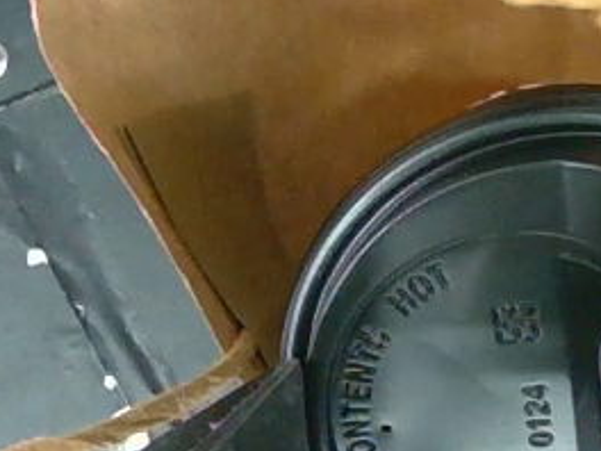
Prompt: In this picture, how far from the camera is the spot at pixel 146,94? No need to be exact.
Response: The spot at pixel 146,94 is at a depth of 16 cm.

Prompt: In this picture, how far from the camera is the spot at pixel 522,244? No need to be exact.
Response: The spot at pixel 522,244 is at a depth of 13 cm.

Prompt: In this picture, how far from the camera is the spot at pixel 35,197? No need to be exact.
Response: The spot at pixel 35,197 is at a depth of 40 cm.

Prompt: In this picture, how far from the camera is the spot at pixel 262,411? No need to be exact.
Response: The spot at pixel 262,411 is at a depth of 13 cm.

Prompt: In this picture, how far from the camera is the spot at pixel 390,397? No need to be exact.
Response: The spot at pixel 390,397 is at a depth of 14 cm.

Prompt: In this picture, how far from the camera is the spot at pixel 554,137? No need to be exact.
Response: The spot at pixel 554,137 is at a depth of 13 cm.

